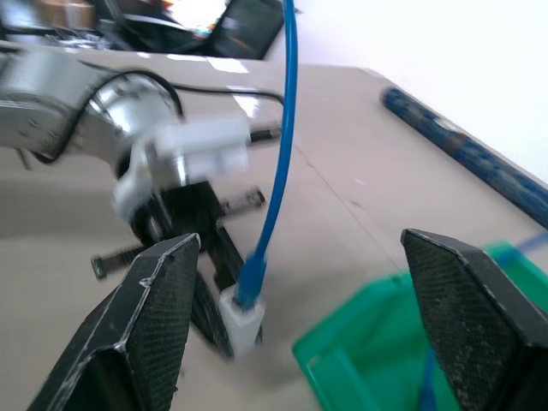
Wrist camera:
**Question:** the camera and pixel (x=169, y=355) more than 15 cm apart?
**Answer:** No

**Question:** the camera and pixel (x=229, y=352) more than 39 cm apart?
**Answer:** No

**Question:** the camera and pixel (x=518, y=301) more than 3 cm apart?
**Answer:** Yes

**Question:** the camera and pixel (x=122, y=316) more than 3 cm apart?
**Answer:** Yes

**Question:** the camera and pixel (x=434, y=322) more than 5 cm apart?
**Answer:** Yes

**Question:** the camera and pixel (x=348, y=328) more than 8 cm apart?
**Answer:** Yes

